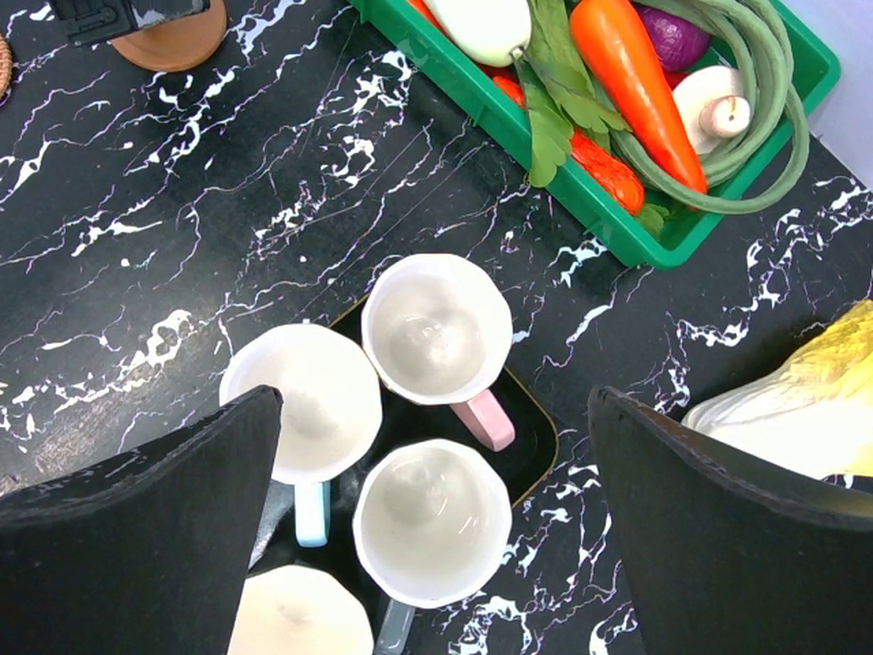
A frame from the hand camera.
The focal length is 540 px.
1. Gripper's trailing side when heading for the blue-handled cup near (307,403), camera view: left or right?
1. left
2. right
2.
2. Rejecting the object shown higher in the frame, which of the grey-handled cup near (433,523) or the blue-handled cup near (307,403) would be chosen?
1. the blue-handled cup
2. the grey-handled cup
2.
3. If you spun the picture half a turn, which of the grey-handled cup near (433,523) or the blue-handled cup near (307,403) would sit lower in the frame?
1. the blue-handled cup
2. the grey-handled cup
1.
